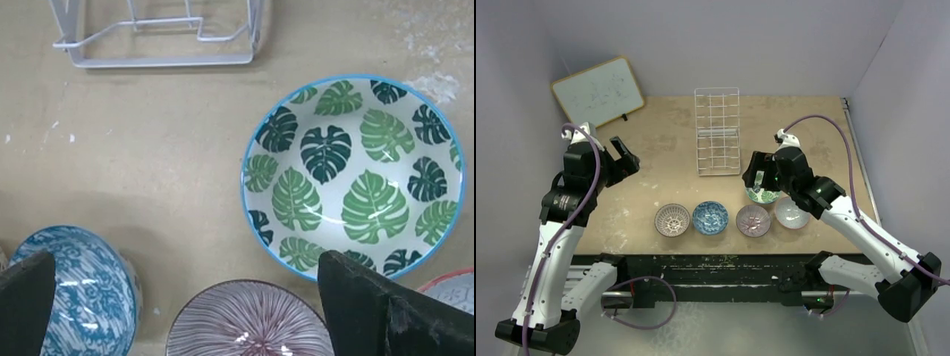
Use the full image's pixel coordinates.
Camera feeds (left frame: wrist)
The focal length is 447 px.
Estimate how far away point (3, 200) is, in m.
0.417
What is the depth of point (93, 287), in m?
0.373
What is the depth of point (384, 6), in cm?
29.7
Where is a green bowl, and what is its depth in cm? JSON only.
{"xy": [351, 176], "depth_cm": 29.7}
